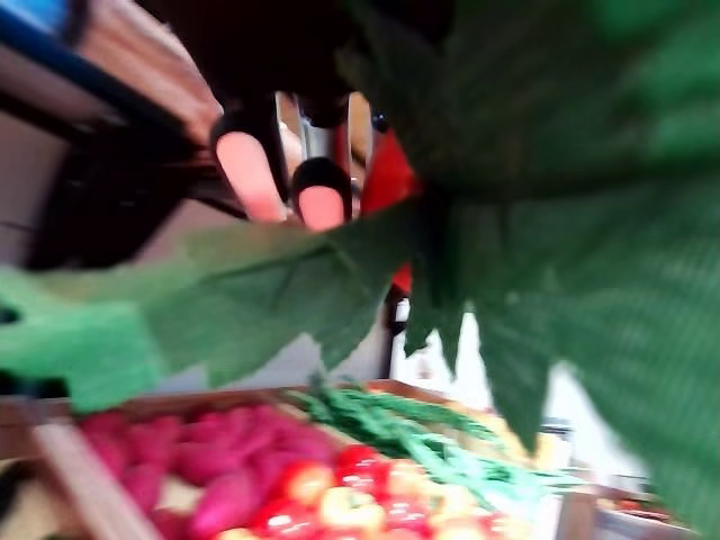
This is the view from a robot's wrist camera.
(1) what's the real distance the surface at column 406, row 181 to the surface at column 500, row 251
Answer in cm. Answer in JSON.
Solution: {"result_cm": 5.0}
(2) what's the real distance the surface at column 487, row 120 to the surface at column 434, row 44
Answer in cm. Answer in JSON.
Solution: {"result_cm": 1.6}
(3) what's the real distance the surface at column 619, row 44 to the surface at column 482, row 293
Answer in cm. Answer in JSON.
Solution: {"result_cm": 5.8}
